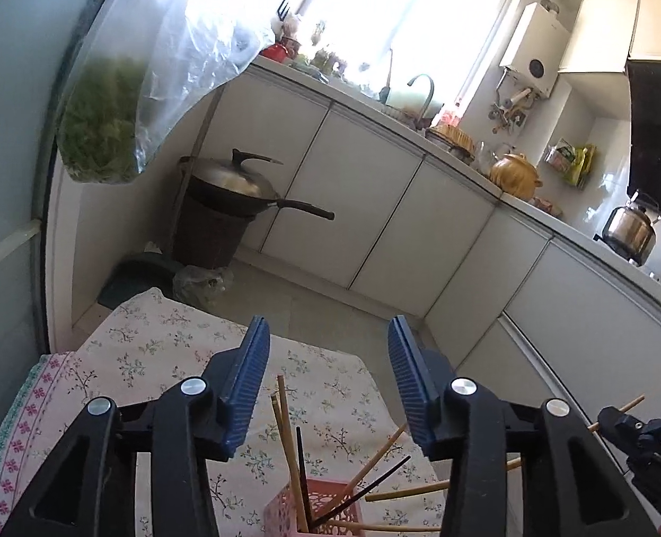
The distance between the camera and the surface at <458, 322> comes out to 49 inches.
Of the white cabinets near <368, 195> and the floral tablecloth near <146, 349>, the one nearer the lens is the floral tablecloth.
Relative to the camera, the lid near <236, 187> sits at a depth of 34 inches.
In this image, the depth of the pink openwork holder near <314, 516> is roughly 11 inches.
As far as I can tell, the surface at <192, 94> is 8 inches from the camera.
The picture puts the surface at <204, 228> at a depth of 37 inches.
